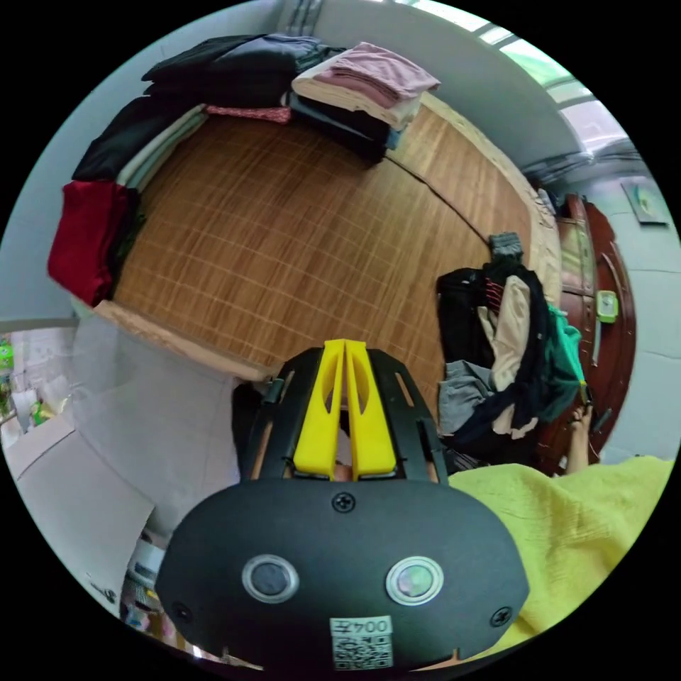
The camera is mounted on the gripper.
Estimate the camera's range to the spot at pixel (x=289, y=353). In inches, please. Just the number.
21.1
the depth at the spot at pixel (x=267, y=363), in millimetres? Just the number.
523
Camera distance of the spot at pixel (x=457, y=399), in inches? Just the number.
29.2
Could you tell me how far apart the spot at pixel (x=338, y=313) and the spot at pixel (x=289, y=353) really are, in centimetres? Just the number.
17.8
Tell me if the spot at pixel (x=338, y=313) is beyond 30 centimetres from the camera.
yes
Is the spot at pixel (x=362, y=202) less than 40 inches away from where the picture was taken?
yes
